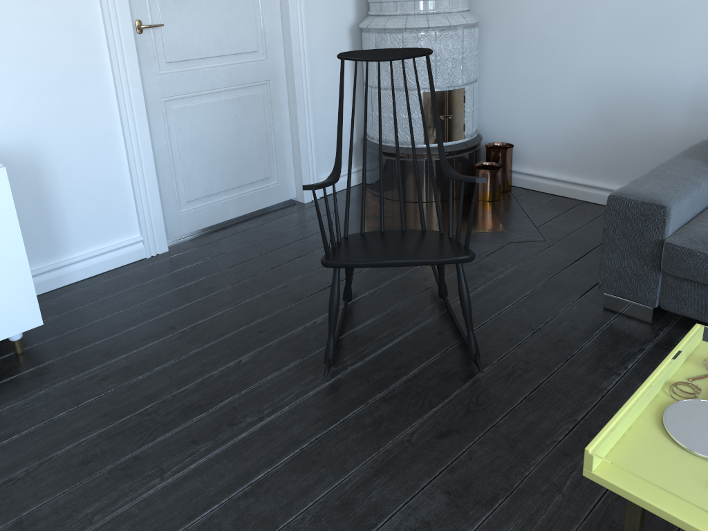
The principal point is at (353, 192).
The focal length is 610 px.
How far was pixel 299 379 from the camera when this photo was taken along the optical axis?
6.76 ft

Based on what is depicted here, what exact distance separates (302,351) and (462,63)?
6.63 ft

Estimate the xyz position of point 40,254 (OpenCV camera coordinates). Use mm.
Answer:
(-1418, 280, 2753)

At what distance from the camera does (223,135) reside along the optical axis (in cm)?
336

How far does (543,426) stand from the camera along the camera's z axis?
1784 mm

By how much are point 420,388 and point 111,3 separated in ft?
6.94

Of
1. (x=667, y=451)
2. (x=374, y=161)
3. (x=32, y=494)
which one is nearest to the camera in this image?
(x=32, y=494)

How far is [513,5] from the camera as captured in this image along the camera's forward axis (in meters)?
3.59

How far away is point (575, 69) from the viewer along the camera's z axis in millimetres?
3418

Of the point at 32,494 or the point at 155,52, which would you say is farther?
the point at 155,52

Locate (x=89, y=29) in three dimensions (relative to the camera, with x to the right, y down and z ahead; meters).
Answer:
(-1.18, -0.73, 2.71)

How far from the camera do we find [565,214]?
338 cm

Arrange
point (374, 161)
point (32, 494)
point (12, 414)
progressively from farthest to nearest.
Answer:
point (374, 161), point (12, 414), point (32, 494)

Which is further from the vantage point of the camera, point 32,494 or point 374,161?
point 374,161

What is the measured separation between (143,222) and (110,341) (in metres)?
0.82

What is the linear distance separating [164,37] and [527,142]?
7.20ft

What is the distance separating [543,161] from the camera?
371cm

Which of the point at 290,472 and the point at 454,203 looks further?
the point at 454,203

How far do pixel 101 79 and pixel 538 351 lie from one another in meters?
2.20

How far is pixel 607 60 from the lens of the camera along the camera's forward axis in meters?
3.28

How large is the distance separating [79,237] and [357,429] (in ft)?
5.71

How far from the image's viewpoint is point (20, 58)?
2.54 meters

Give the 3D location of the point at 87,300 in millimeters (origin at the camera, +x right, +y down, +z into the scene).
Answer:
(-1179, 475, 2692)
